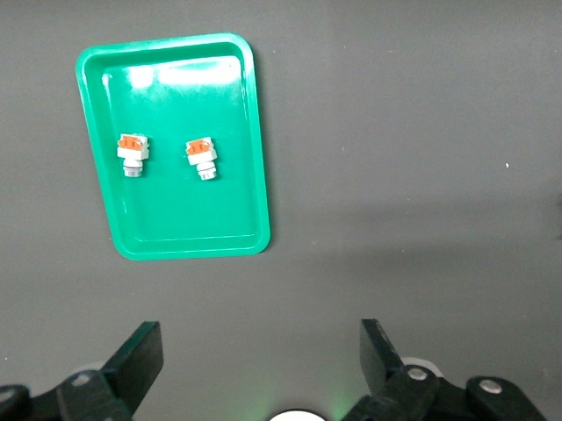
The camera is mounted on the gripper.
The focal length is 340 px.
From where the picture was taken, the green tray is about 52.0 cm away.
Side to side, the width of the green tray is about 26.6 cm.
